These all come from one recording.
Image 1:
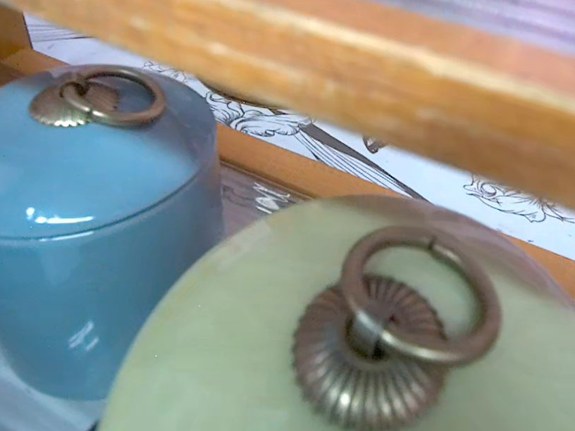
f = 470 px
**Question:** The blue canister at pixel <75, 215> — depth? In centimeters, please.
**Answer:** approx. 13.3cm

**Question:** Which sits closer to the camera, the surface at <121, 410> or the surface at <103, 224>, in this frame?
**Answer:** the surface at <121, 410>

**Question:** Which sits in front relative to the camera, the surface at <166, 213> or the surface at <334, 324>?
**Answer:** the surface at <334, 324>

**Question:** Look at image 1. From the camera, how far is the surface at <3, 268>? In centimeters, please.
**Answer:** approx. 14.0cm

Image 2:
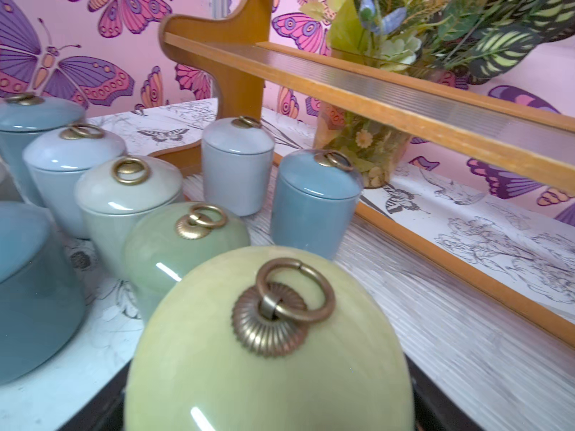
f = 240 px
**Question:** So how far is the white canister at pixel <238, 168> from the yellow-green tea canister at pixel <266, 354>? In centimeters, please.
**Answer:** approx. 18.8cm

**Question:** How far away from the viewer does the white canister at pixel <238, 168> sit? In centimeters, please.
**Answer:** approx. 22.9cm

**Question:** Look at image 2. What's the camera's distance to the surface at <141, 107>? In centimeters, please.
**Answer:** approx. 57.8cm

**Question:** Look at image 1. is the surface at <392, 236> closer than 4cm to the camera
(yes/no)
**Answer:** no

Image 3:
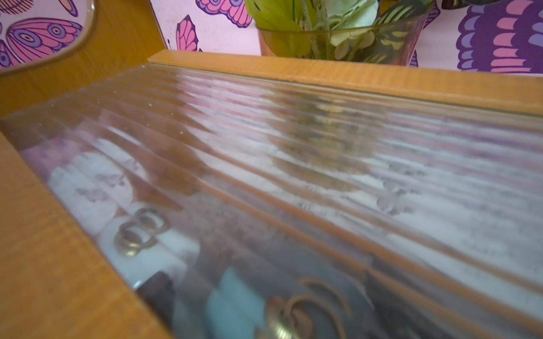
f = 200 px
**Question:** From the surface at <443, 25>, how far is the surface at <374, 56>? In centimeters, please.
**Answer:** approx. 20.9cm

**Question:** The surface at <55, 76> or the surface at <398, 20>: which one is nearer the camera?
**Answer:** the surface at <55, 76>

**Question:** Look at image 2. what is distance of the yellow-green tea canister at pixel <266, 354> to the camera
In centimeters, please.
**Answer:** approx. 6.3cm

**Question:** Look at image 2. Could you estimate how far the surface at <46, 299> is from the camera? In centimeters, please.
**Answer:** approx. 13.2cm

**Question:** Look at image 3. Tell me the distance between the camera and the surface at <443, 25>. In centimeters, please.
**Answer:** approx. 28.5cm

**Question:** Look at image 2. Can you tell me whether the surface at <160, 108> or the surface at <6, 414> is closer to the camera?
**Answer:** the surface at <6, 414>

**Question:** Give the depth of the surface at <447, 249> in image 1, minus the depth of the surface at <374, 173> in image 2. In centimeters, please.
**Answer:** -30.9cm

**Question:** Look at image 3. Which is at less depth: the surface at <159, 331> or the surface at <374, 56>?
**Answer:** the surface at <159, 331>

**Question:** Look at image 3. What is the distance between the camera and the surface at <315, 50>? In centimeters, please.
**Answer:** approx. 19.0cm

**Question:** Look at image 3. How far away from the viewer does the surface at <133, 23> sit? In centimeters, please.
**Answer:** approx. 16.1cm

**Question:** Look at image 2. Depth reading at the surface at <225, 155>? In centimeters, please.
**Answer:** approx. 22.2cm

